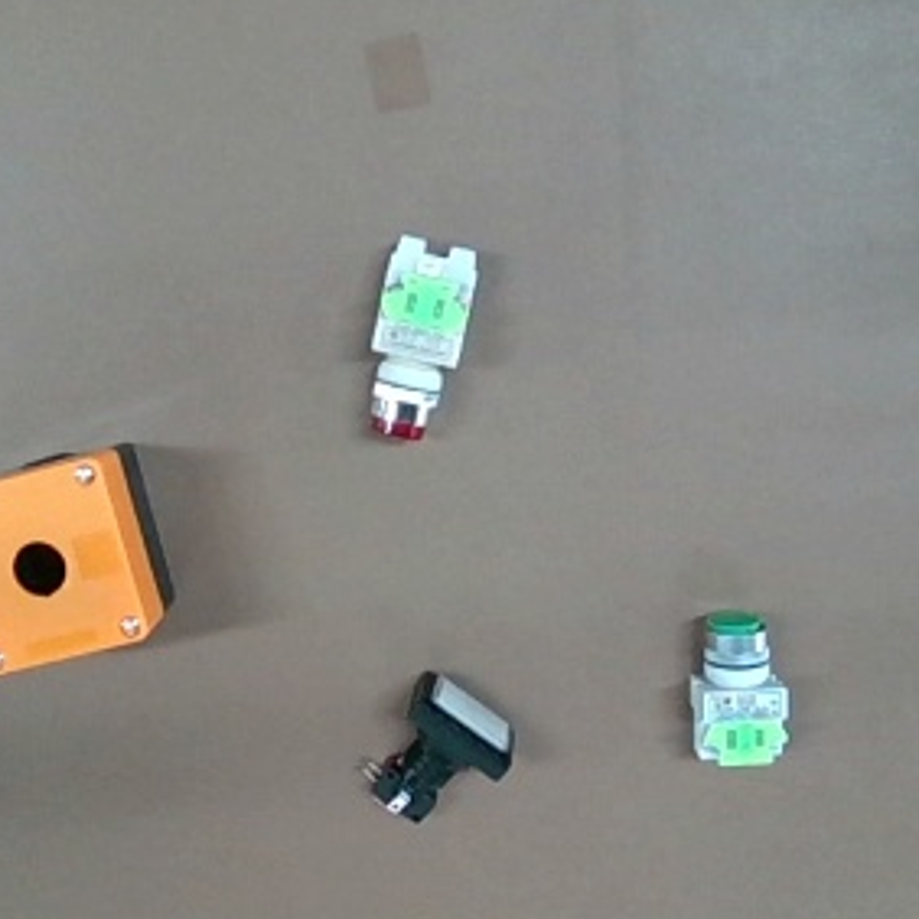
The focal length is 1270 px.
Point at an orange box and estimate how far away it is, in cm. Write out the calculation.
Pixel: (57, 555)
Endpoints: (29, 468), (81, 654)
Size in the image = √((81 - 29)² + (654 - 468)²) = 193 px
Real size ≈ 7.7 cm
Depth = focal length · real size / size in the image = 1270 · 7.7 / 193 = 50.7 cm
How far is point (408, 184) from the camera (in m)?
0.54
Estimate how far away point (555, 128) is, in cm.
53.4
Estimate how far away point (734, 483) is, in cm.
55.9
